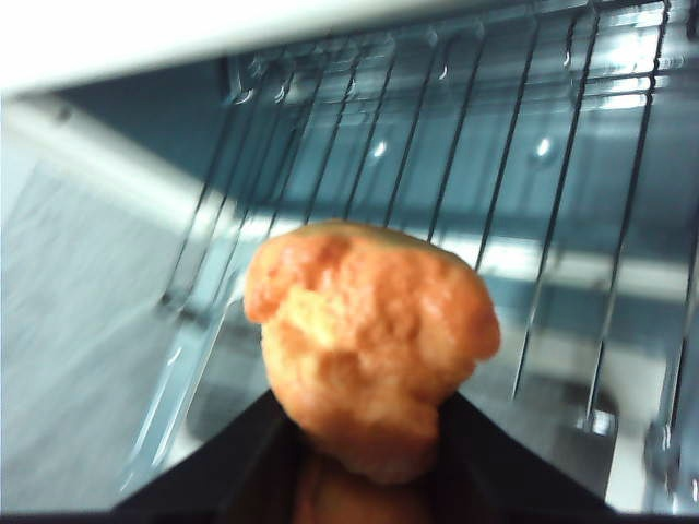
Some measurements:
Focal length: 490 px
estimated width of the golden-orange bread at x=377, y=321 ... 43 mm
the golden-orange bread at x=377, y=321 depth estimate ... 84 mm
